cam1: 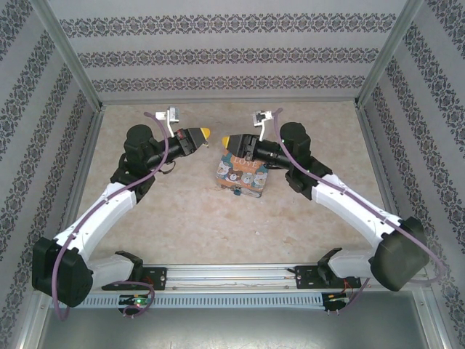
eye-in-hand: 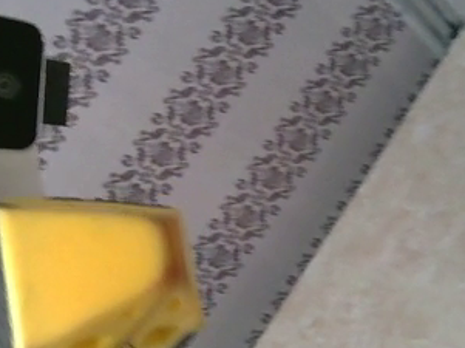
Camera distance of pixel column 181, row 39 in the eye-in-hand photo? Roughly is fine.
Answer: ~28 inches.
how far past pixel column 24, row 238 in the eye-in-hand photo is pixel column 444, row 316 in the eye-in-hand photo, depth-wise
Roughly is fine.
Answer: ~15 inches.
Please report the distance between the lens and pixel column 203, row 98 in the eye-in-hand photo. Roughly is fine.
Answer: ~29 inches.
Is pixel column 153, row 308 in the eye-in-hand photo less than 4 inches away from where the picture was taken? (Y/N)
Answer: N.
